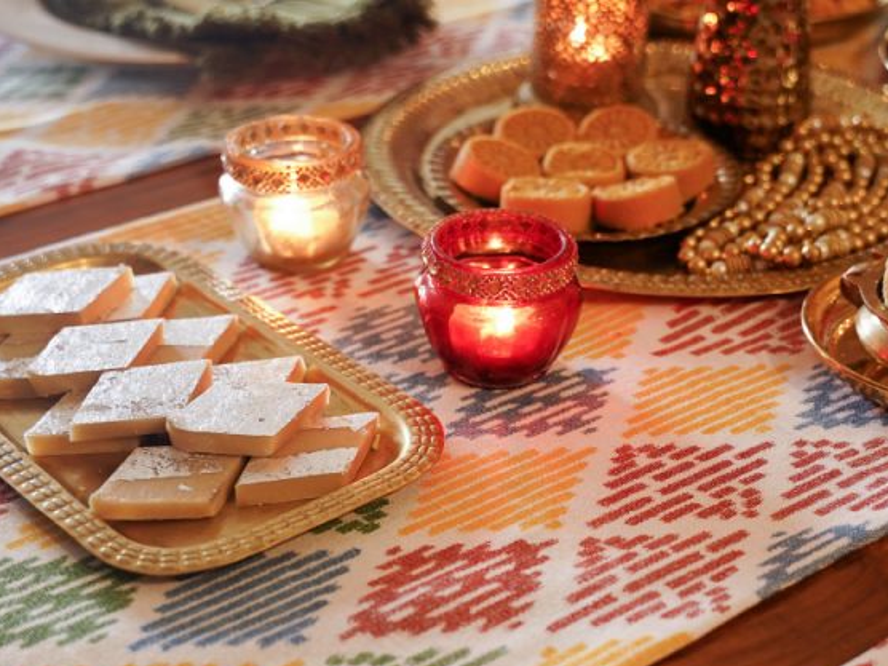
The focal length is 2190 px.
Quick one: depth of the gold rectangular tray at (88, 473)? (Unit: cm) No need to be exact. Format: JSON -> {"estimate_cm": 80}
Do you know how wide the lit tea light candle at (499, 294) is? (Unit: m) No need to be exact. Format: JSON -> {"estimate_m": 0.06}
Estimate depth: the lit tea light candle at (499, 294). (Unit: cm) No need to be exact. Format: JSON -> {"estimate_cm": 83}
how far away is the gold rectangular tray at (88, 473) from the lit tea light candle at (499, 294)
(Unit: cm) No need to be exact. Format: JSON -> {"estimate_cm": 17}
